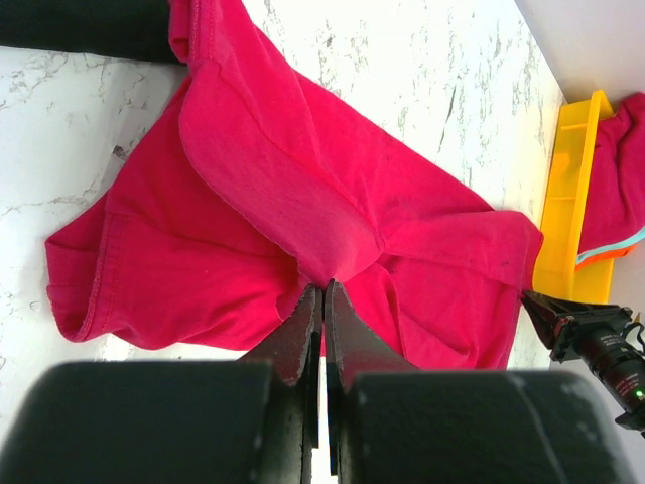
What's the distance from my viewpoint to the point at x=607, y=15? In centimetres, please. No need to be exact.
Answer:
53 cm
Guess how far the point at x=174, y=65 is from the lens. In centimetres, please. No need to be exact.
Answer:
24 cm
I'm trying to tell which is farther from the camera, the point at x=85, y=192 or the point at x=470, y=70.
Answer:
the point at x=470, y=70
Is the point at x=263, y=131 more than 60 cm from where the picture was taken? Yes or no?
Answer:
no
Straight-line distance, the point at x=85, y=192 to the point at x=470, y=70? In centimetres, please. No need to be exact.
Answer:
44 cm
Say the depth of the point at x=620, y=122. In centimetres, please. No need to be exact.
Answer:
66 cm
